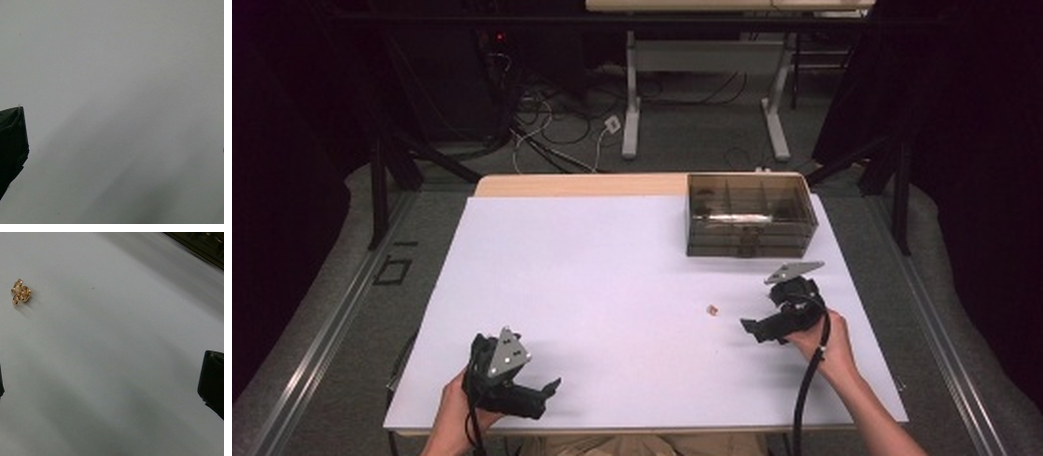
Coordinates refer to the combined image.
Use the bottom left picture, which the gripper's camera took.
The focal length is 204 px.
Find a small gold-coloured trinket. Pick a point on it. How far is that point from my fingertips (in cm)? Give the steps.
Where the fingertips would meet: pixel (98, 355), depth ≈ 11.2 cm
Small gold-coloured trinket: pixel (20, 292), depth ≈ 14.4 cm
Ahead = object depth - fingertip depth = 14.4 - 11.2 = 3.2 cm
Right of the fingertips ≈ -5.3 cm
Down from the fingertips ≈ -4.3 cm
Total distance = √(ahead² + right² + down²) = √(3.2² + (-5.3)² + (-4.3)²) = 7.5 cm
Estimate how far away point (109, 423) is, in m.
0.120
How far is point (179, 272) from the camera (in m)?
0.159
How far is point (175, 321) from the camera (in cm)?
14.4
